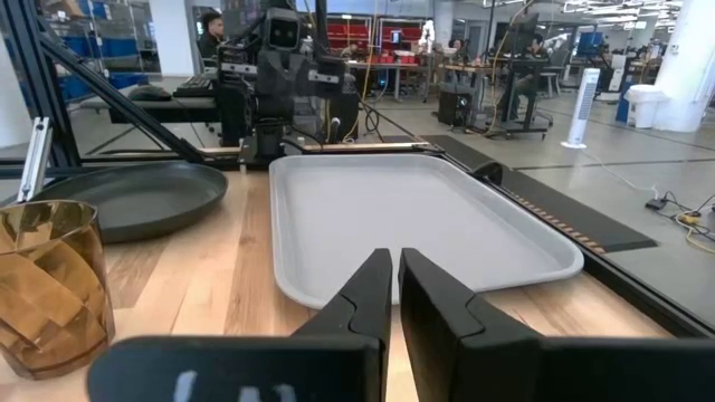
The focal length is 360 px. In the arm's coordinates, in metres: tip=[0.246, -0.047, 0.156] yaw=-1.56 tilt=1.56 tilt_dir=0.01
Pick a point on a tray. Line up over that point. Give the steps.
Tray: pixel (413, 225)
Going straight down, the gripper lands: below the picture
Gap right in the picture ~ 0.067 m
Gap up in the picture ~ 0.354 m
Picture right, in the arm's axes = (cos(yaw), sin(yaw)) = (cos(-1.56), sin(-1.56)) = (0.011, -1.000)
Picture up, in the arm's axes = (-sin(yaw), cos(yaw)) = (1.000, 0.011)
Move = gap right * picture right + gap up * picture up = 0.067 * (0.011, -1.000) + 0.354 * (1.000, 0.011) = (0.355, -0.063) m
Target = tip + move = (0.246, -0.047) + (0.355, -0.063) = (0.601, -0.110) m
Distance to move = sqrt(0.355**2 + (-0.063)**2) = 0.361 m
Lined up already (within 0.02 m)? 0.361 >= 0.02, so no
